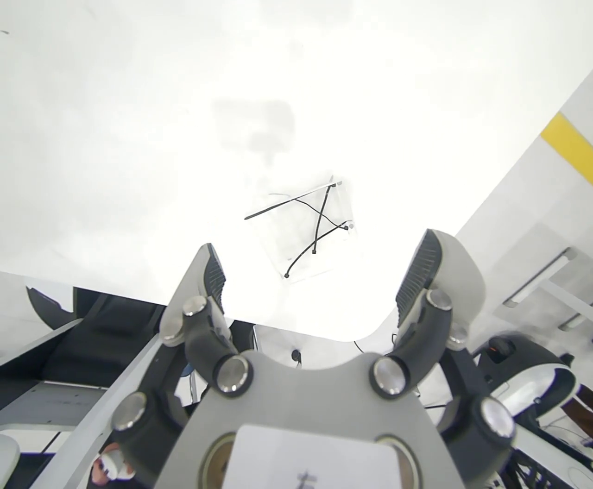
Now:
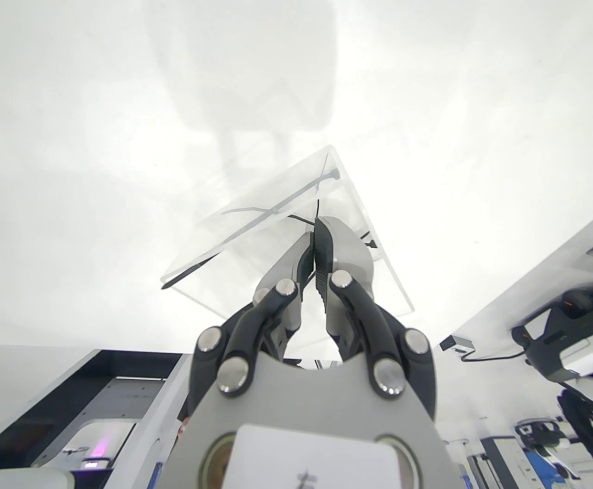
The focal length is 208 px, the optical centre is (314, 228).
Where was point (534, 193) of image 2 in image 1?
[424, 213]
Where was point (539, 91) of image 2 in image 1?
[420, 165]
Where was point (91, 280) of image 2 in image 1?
[160, 227]
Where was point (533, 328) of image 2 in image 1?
hidden
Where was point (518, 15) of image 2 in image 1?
[409, 136]
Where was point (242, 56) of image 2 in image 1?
[305, 127]
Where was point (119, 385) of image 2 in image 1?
[47, 390]
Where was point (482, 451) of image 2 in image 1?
out of view
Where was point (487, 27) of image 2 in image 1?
[398, 138]
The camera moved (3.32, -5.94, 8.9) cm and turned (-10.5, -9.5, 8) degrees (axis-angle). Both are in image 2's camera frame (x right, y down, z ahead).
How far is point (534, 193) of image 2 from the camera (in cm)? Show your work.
In image 1: (424, 213)
Lens distortion: small
With the camera's turn undone = (424, 213) rotated by (10.5, 9.5, -8) degrees = (472, 149)
Shift in x = 472 - 534 = -62 px
Pixels from centre = 472 - 314 = 158 px
Depth = (focal length * move right - pixels from centre * move ahead) / shift = (208 * 3.32 - 158 * 8.9) / (-62) = (690.56 - 1406.2) / (-62) = -715.64 / (-62) = 11.5 cm
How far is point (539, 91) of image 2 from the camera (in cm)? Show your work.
In image 1: (420, 165)
Lens distortion: small
With the camera's turn undone = (420, 165) rotated by (10.5, 9.5, -8) degrees = (465, 90)
Shift in x = 465 - 539 = -74 px
Pixels from centre = 465 - 314 = 151 px
Depth = (focal length * move right - pixels from centre * move ahead) / shift = (208 * 3.32 - 151 * 8.9) / (-74) = (690.56 - 1343.9) / (-74) = -653.34 / (-74) = 8.8 cm
